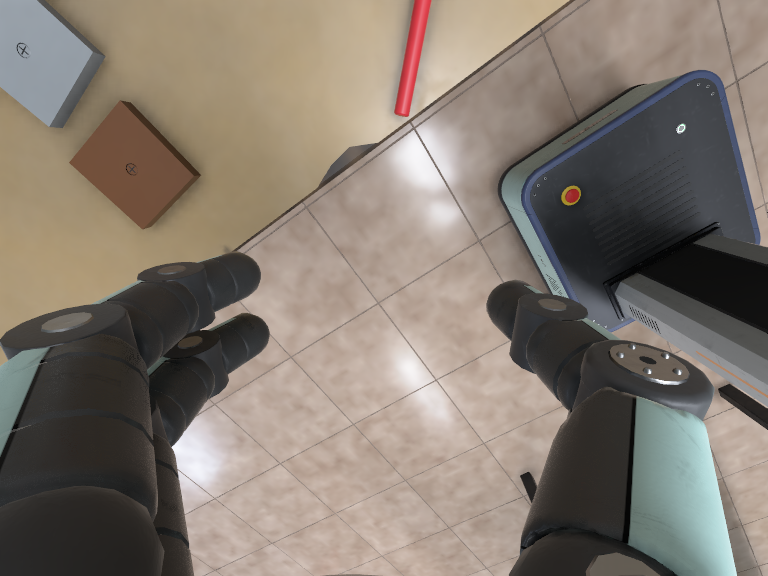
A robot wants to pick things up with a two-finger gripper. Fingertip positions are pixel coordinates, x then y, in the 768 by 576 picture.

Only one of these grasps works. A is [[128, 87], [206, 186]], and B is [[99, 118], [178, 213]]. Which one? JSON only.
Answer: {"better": "B", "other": "slips"}

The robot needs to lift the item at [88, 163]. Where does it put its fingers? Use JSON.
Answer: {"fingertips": [[109, 202], [172, 132]]}

